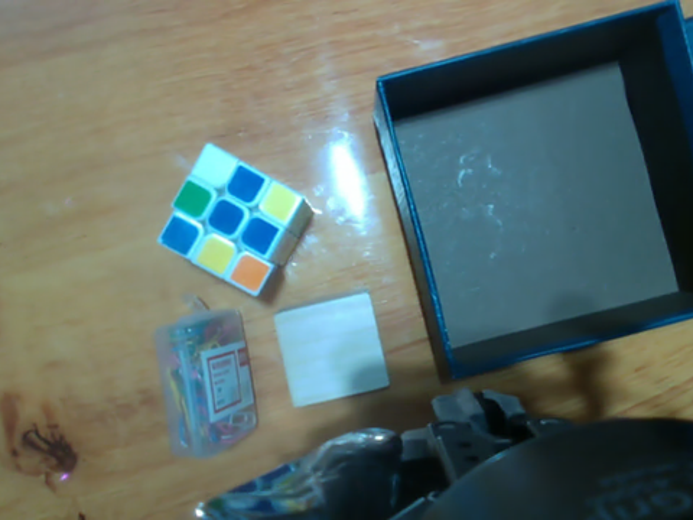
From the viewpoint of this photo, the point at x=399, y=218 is 37 centimetres away.
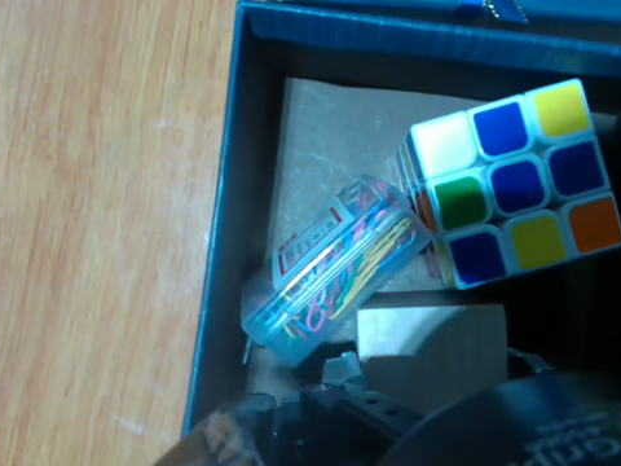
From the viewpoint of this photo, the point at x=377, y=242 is 19 centimetres away.
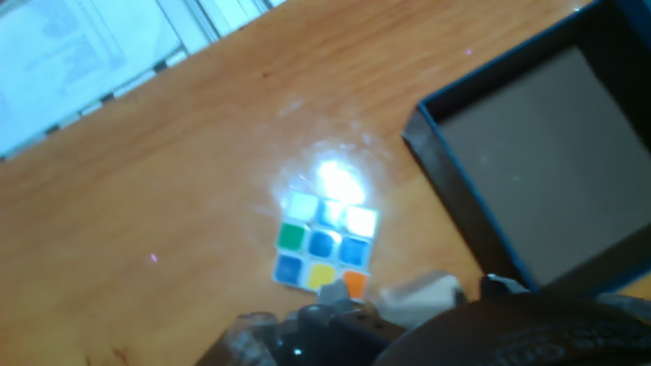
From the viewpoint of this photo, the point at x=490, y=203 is 32 centimetres away.
